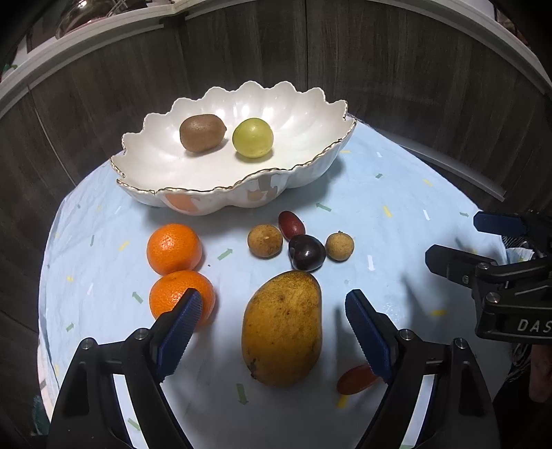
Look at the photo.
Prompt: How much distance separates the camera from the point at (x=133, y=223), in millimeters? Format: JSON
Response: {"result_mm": 203}

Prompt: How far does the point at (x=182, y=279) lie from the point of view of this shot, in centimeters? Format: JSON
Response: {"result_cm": 12.7}

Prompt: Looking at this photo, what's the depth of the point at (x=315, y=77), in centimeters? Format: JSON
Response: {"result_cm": 37.0}

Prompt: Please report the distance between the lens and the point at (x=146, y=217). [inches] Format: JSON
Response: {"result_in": 8.2}

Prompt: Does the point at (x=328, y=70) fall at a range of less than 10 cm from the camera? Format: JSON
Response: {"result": false}

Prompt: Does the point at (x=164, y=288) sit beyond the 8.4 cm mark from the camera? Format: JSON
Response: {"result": true}

